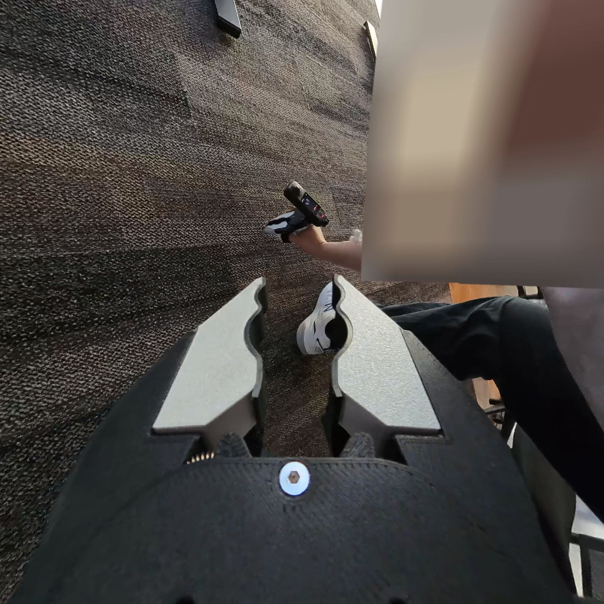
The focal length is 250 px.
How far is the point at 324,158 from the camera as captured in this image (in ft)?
3.263

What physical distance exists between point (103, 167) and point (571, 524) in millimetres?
1476

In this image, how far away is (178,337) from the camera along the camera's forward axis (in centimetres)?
55.1

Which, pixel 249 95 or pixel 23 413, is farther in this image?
pixel 249 95

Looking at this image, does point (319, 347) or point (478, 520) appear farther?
point (319, 347)

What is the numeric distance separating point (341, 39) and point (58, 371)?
1.736 m

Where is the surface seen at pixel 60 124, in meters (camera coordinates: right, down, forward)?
(-0.453, -0.332, 0.475)

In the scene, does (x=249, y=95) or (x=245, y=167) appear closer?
(x=245, y=167)

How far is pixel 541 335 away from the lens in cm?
36.0

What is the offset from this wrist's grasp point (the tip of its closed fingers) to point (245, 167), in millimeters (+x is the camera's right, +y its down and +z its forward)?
(-163, -378, 585)

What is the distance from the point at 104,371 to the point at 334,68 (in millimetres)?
1476

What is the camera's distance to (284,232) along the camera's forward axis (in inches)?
26.41

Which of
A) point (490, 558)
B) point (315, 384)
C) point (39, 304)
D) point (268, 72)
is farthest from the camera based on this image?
point (268, 72)

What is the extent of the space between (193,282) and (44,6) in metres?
0.587

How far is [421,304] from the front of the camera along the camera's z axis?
2.067ft

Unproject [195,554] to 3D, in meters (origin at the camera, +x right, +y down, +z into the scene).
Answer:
(-0.017, 0.041, 0.041)

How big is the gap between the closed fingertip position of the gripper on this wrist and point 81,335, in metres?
0.495

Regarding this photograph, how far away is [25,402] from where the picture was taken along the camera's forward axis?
15.50 inches

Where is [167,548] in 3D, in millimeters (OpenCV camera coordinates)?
(-22, 41, 42)

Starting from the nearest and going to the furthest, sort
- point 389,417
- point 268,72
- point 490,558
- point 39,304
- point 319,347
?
point 490,558, point 389,417, point 39,304, point 319,347, point 268,72

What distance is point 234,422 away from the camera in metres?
0.068

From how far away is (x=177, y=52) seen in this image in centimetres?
65.5

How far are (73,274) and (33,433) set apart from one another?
0.858 ft

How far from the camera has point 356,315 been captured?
10.1 centimetres

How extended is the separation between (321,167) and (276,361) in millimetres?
746

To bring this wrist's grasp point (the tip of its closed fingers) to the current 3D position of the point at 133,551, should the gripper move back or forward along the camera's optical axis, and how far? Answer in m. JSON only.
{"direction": "back", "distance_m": 0.111}

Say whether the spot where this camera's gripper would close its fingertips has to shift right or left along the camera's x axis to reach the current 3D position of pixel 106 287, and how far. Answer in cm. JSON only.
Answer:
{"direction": "left", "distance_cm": 37.1}
